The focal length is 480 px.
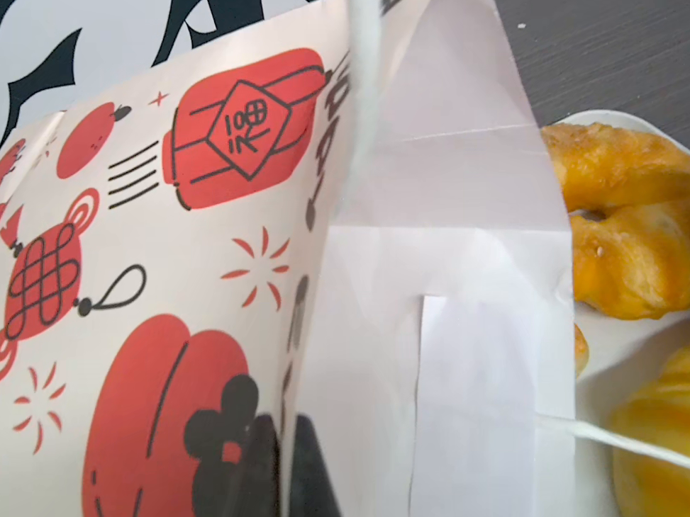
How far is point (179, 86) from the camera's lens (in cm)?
17.9

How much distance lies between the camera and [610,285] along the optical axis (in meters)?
0.28

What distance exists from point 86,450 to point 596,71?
452 millimetres

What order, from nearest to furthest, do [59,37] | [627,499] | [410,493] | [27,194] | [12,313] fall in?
[410,493], [12,313], [27,194], [627,499], [59,37]

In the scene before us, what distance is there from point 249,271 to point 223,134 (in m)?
0.05

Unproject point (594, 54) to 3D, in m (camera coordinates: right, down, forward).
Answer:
(0.216, -0.170, 0.432)

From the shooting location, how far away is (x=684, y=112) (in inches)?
15.23

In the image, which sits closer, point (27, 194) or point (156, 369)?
point (156, 369)

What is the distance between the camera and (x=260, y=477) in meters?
0.08

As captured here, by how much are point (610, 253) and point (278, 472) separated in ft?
0.83

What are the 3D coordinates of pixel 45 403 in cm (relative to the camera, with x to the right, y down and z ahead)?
(-9.2, 4.1, 14.2)

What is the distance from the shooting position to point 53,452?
0.13 meters

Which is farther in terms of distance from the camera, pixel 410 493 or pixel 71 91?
pixel 71 91

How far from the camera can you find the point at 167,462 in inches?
4.73

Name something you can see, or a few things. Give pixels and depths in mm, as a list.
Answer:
- paper bag (92, 284): 154 mm

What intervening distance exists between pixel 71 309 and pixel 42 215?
5.9 cm

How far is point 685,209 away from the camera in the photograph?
0.961 ft

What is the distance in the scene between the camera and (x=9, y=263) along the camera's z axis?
183 mm
